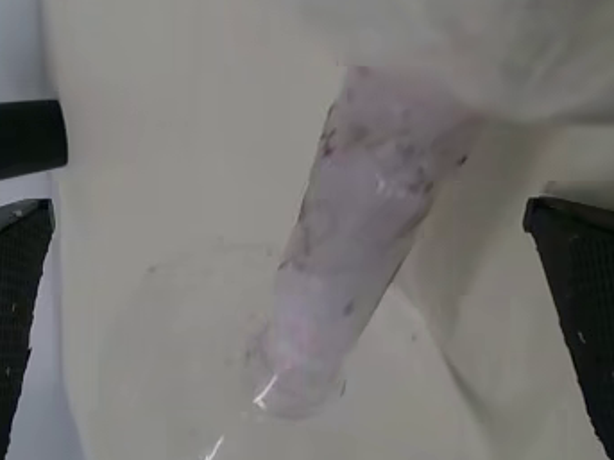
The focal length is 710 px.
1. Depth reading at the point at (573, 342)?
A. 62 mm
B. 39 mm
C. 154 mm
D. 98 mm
D
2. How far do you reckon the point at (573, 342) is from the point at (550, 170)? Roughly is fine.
23 mm.
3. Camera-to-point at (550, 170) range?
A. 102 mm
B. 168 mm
A
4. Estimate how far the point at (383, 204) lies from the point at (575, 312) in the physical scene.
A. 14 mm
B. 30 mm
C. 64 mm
B
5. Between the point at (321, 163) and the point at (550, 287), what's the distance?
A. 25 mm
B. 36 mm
B
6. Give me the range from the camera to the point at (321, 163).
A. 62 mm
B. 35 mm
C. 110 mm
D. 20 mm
C
